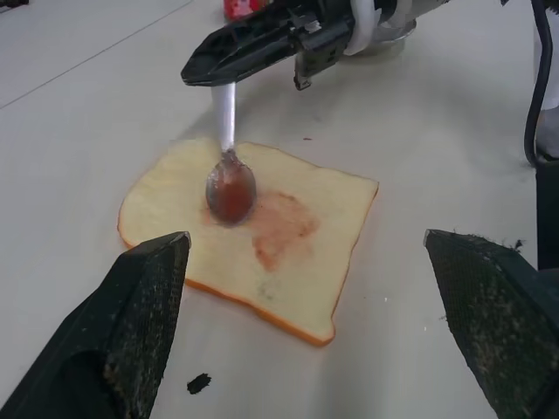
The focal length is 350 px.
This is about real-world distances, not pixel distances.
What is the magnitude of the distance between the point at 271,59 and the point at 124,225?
13.1cm

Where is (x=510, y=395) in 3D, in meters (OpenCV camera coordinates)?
(0.045, 0.036, 0.066)

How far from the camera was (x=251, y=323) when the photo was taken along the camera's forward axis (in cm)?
17.1

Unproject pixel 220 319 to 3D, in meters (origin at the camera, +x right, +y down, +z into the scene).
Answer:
(-0.029, 0.054, 0.172)

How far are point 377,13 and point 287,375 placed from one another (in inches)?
8.33

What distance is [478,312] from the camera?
7.6 cm

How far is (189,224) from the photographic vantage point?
0.194 meters

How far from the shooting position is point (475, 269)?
0.076 m

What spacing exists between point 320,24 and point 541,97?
0.163 metres

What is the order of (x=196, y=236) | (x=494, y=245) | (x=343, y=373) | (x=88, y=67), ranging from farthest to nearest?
(x=88, y=67)
(x=196, y=236)
(x=343, y=373)
(x=494, y=245)

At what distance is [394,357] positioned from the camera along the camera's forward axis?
0.533 ft

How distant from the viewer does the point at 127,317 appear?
6.1 cm

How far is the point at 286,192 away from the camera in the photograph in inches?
8.35

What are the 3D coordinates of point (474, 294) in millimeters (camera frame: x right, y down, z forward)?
(44, 18, 76)

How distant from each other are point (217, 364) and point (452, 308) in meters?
0.111

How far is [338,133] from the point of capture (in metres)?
0.266

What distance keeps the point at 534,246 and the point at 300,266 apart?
0.146 metres

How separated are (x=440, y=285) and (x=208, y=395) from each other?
11.1 centimetres

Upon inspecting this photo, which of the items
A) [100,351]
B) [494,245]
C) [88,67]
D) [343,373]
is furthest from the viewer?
[88,67]

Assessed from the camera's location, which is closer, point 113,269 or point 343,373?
point 113,269

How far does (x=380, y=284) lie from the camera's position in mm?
188

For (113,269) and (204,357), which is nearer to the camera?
(113,269)

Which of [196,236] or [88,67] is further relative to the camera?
[88,67]
